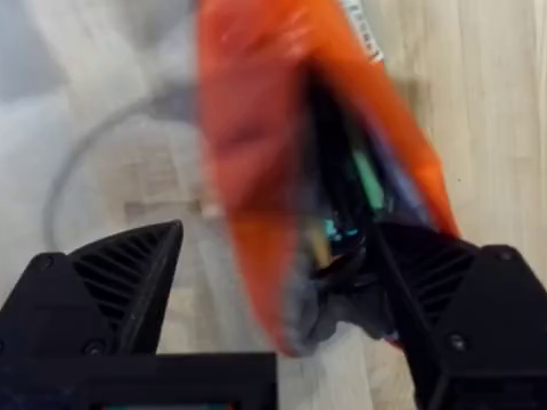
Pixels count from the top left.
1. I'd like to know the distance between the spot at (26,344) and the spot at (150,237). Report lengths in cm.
6.4
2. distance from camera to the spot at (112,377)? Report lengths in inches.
3.8
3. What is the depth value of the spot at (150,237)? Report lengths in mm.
167
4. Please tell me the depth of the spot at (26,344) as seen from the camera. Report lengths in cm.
11.1
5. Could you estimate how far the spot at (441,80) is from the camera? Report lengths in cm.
25.0
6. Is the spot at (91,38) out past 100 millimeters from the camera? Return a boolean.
true
